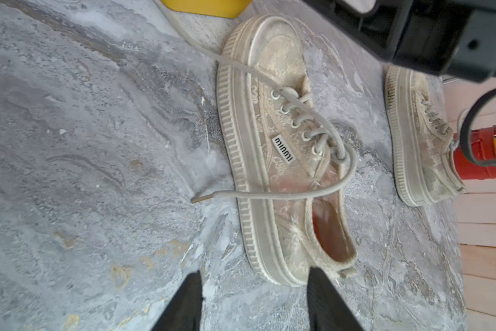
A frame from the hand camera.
Prompt: Determine the left-right offset of the shoe near 429,182 from the fingertips. I need it in cm. Use a full sentence.
Response: The horizontal offset in the image from the tool tip to the shoe near 429,182 is 27.6 cm right.

Prompt: Which way is the white tag, left or right of the gripper jaws? Use a full sentence.
Response: To center on the white tag, the arm must translate right.

Prompt: Along the gripper's pointing direction, would the white tag lie beyond a 18 cm advance? Reply YES or NO.
Response: NO

Prompt: fingertips to the shoe near 429,182, forward component along the approach axis only (cm)? Use a full sentence.
Response: The forward distance from the fingertips along the gripper's axis to the shoe near 429,182 is 26.9 cm.

